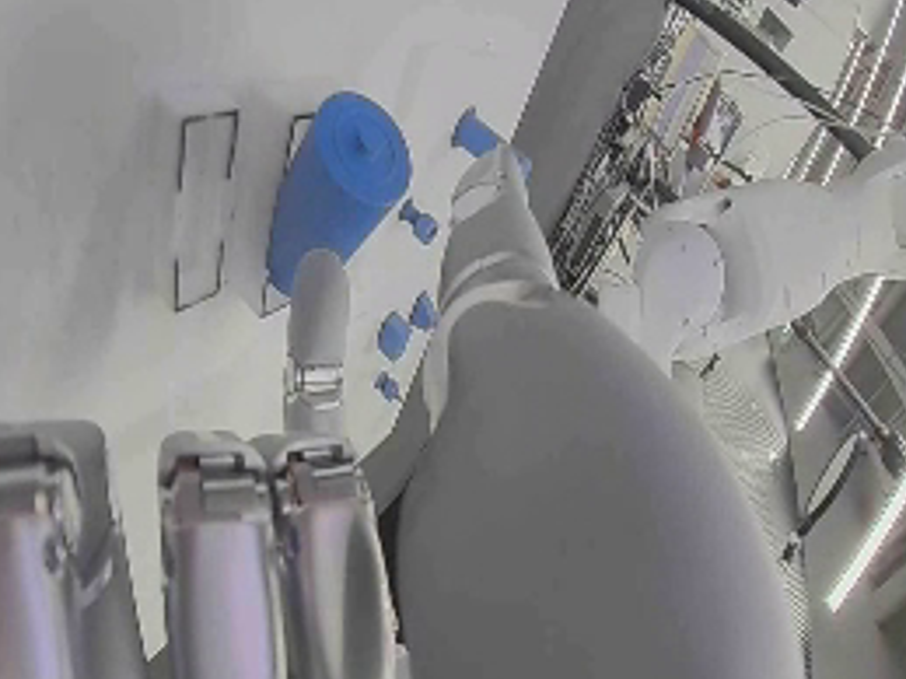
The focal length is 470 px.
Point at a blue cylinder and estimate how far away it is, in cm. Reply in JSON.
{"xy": [341, 180], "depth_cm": 12.8}
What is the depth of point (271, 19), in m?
0.122
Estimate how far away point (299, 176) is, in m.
0.137
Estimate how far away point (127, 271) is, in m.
0.130
